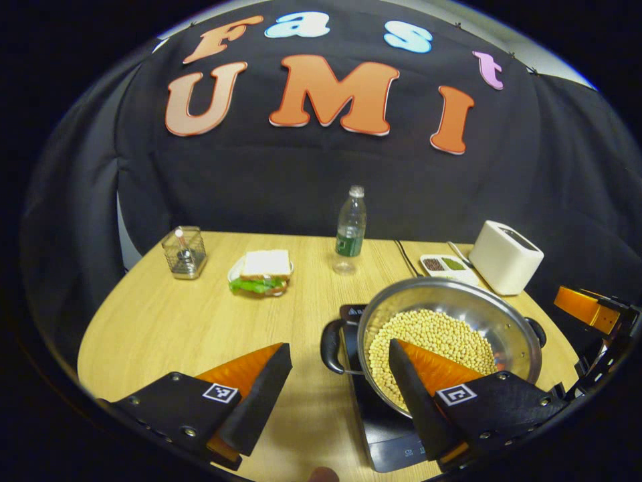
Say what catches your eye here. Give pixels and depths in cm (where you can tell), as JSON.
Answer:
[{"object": "bench", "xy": [179, 328], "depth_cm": 27.8}, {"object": "induction cooktop", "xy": [386, 428]}]

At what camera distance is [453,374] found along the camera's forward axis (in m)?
0.08

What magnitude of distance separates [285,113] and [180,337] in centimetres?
63.5

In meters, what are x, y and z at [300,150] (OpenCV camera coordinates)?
(-0.063, -0.295, 0.557)

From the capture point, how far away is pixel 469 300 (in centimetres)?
27.5

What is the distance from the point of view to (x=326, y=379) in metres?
0.24

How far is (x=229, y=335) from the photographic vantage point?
290 millimetres

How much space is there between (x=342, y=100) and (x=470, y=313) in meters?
0.63

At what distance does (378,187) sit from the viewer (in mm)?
611

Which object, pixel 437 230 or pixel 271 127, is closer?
pixel 271 127

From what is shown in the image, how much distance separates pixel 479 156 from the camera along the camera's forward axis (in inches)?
20.47

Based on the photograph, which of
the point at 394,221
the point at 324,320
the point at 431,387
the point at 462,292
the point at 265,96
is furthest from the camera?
the point at 394,221

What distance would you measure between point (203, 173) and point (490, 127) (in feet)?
3.25

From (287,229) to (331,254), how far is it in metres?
0.22

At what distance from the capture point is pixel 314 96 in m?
0.44

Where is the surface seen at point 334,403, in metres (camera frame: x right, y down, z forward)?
(0.011, 0.243, 0.201)

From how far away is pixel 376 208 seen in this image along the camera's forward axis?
2.143 ft

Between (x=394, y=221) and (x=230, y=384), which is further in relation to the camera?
(x=394, y=221)
